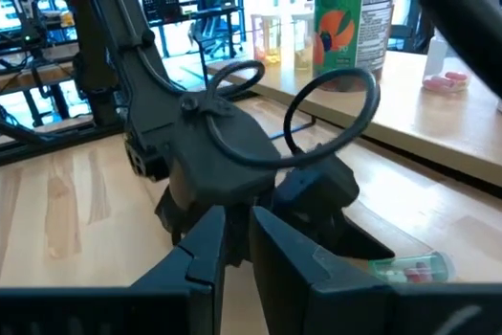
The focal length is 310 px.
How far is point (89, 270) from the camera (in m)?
0.329
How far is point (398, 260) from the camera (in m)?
0.289
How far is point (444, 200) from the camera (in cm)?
35.5
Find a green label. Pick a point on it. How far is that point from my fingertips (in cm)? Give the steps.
Where the fingertips would meet: at (243, 222), depth ≈ 10.9 cm
Green label: at (341, 32), depth ≈ 25.8 cm
Ahead = object depth - fingertip depth = 25.8 - 10.9 = 14.9 cm
Right of the fingertips ≈ 9.7 cm
Down from the fingertips ≈ -13.3 cm
Distance = √(ahead² + right² + down²) = √(14.9² + 9.7² + (-13.3)²) = 22.2 cm
